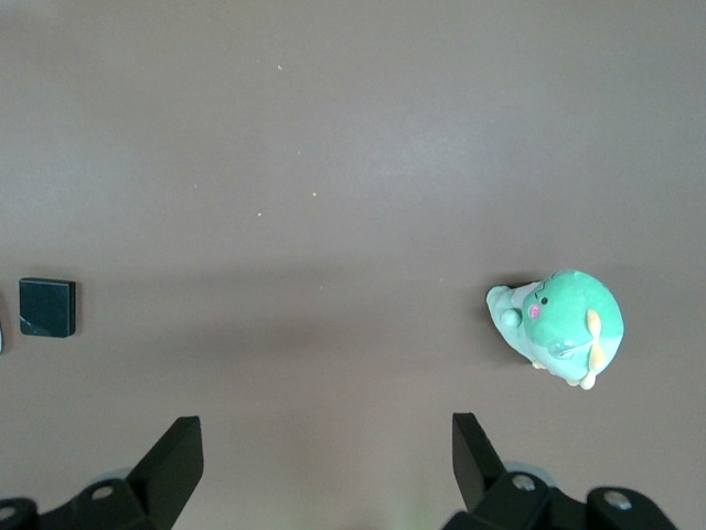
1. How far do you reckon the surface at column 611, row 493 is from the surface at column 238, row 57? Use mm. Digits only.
626
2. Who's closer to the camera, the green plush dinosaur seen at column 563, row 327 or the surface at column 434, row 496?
green plush dinosaur seen at column 563, row 327
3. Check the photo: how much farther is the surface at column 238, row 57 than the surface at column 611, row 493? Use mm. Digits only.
482
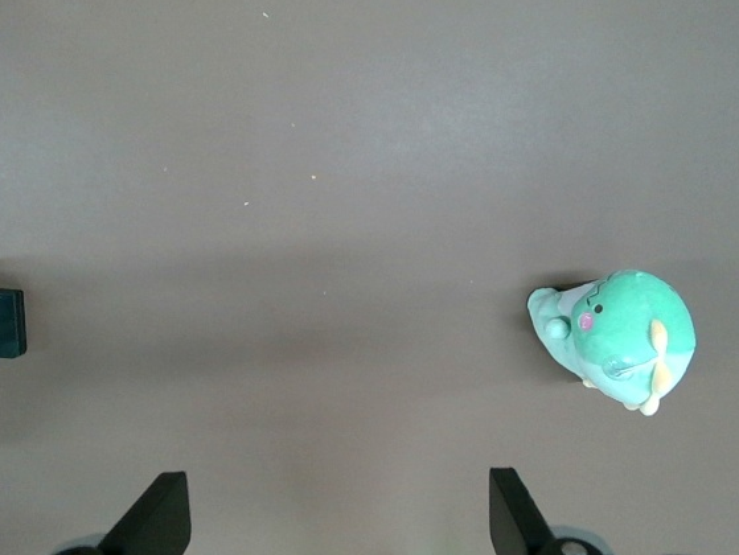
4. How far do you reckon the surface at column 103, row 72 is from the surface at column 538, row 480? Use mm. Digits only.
713
